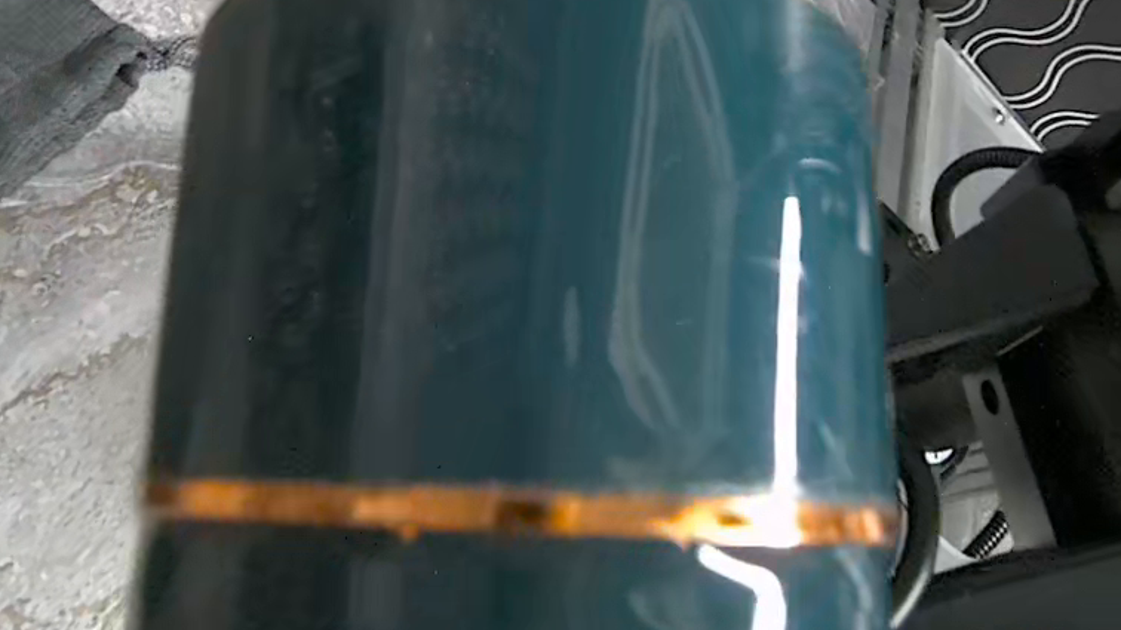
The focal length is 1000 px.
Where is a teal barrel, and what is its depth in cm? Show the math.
Position in the image: (515, 190)
Endpoints: (144, 548), (890, 547)
Apparent span = √((890 − 144)² + (548 − 547)²) = 746 px
Real span ≈ 6.0 cm
Depth = focal length × real span ÷ apparent span = 1000 × 6.0 ÷ 746 = 8.0 cm
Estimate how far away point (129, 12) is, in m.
0.311
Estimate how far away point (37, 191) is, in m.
0.275
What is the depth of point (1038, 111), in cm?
71.0
